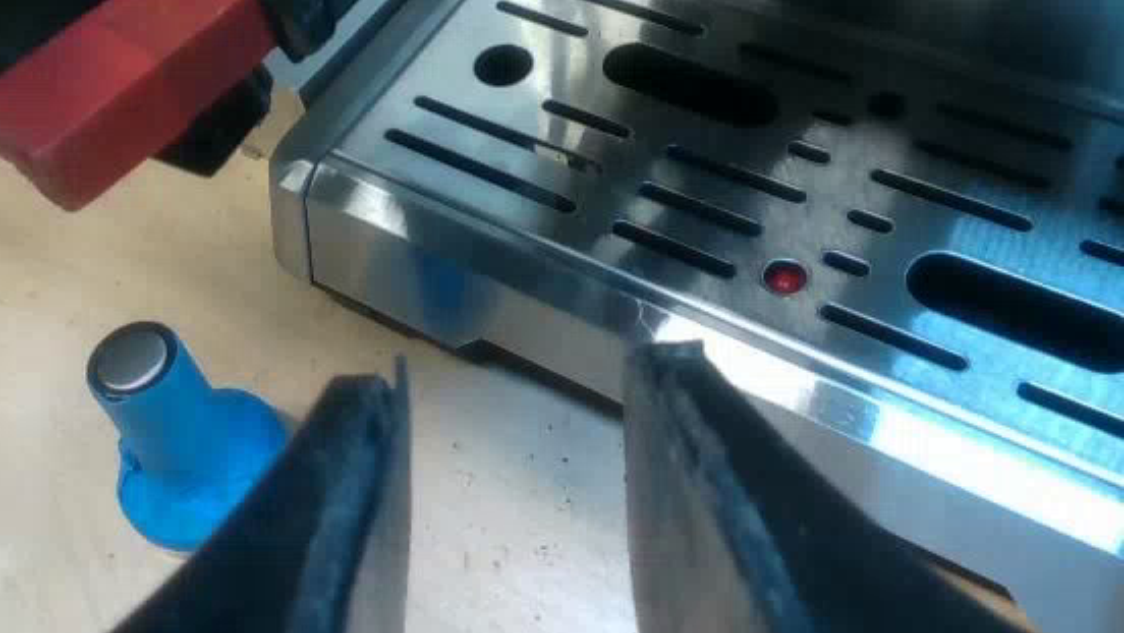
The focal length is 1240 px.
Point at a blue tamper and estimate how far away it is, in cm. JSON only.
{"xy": [198, 442], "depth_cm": 34.3}
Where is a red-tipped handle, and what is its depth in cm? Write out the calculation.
Position in the image: (113, 90)
Edge pixels: (85, 17), (174, 141)
Apparent size = sqrt((174 - 85)^2 + (141 - 17)^2) = 153 px
True size: about 2.5 cm
Depth = focal length * true size / apparent size = 1240 * 2.5 / 153 = 20.3 cm
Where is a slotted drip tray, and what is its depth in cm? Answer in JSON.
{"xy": [917, 218], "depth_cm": 33.0}
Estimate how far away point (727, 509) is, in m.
0.097
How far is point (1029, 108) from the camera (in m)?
0.353
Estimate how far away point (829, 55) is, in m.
0.373
